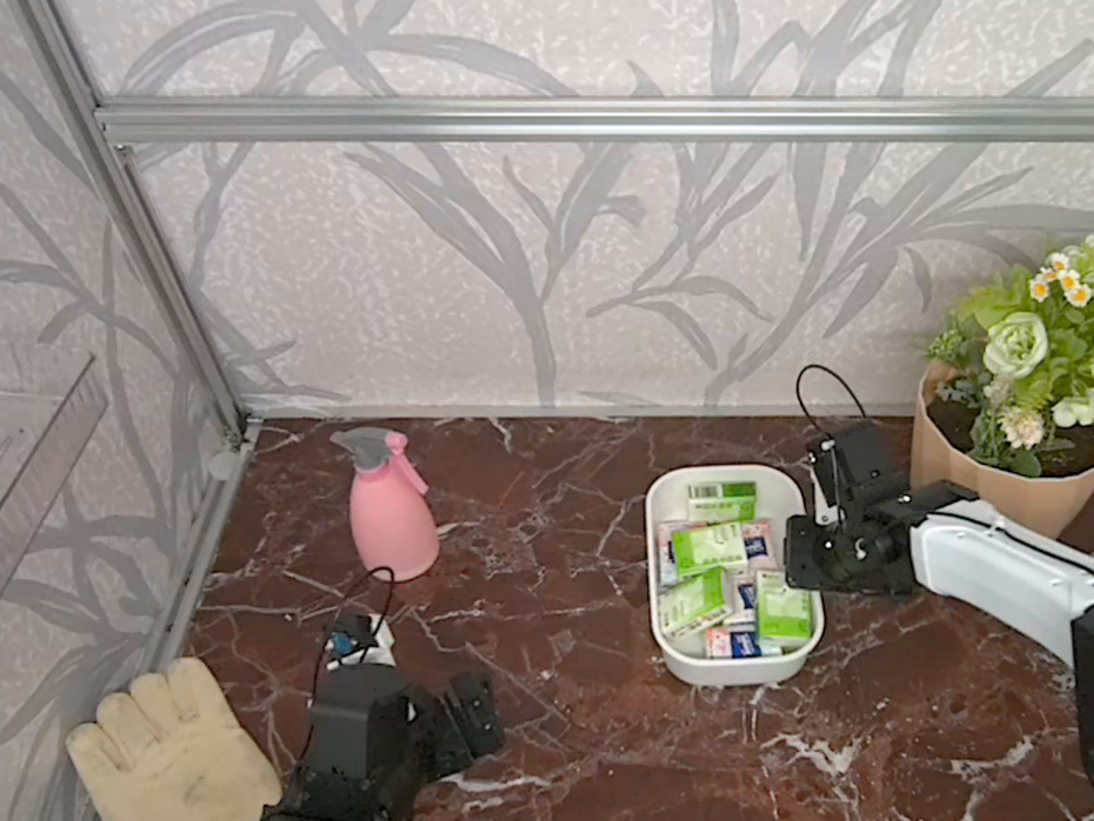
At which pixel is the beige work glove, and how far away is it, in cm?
(168, 770), 93.3 cm
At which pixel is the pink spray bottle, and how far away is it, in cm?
(389, 509), 100.7 cm
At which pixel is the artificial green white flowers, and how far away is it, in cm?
(1045, 351), 89.8 cm
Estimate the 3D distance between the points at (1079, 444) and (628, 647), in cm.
47.6
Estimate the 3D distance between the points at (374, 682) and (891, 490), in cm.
41.8
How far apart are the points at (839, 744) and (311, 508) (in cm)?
63.2
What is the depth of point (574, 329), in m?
1.18
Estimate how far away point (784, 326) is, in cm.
118.3
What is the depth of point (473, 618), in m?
1.05
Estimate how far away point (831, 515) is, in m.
0.85
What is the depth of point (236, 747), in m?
0.94
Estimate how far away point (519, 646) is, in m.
1.02
